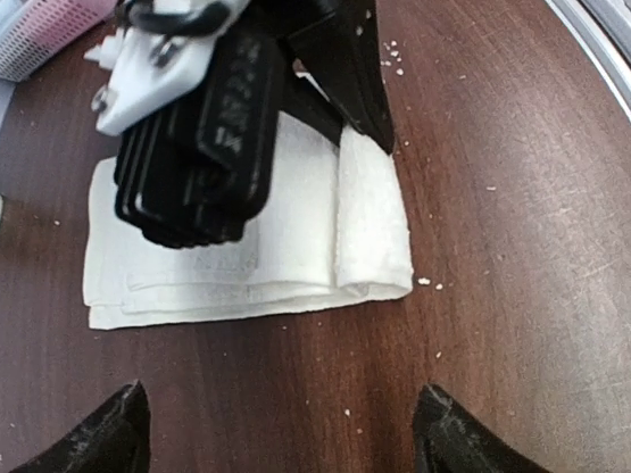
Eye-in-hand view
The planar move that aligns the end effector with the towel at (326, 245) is 0.020 meters to the right and 0.003 meters up.
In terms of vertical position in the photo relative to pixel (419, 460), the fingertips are further up.
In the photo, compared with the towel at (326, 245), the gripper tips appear lower.
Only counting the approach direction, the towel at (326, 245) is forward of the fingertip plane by 0.086 meters.
